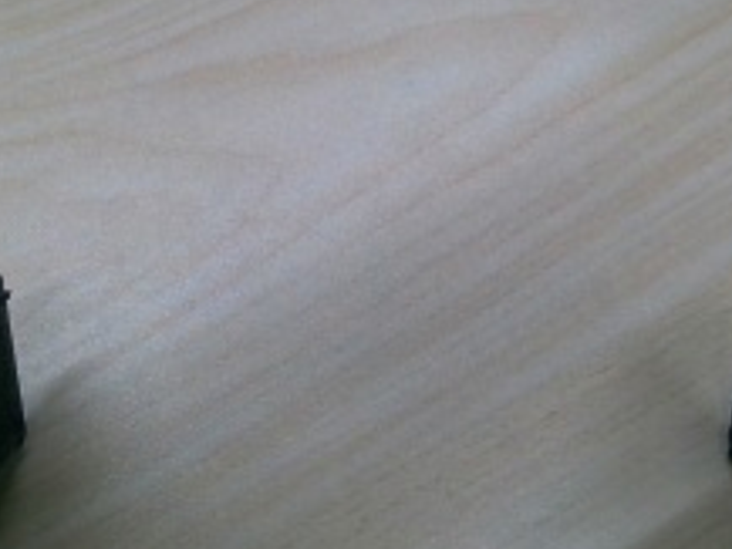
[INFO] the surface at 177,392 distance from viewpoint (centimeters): 9.7
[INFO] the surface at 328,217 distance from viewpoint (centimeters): 11.1
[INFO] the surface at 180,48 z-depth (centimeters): 12.3
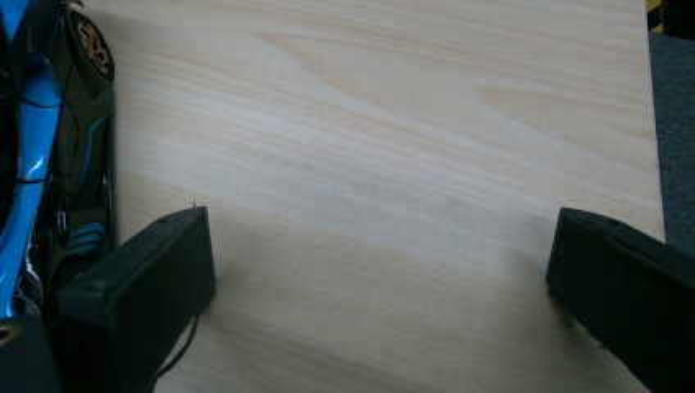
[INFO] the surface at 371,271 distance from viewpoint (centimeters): 10.1
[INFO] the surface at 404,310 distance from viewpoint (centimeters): 9.6
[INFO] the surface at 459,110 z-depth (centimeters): 12.4
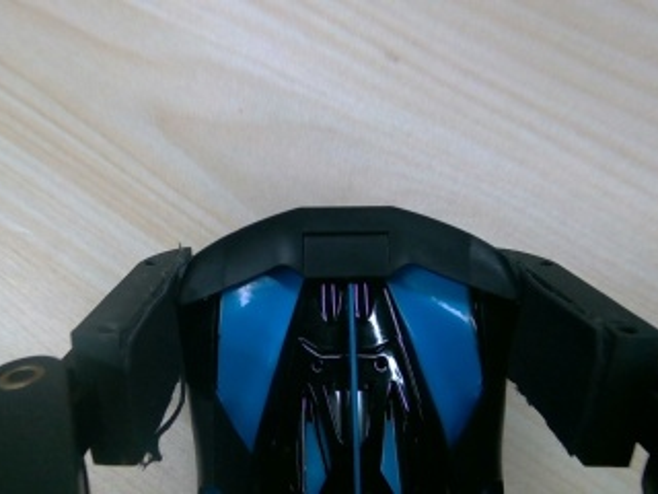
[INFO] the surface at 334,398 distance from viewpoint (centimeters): 7.6
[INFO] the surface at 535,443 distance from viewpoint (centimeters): 12.3
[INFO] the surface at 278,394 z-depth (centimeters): 7.6
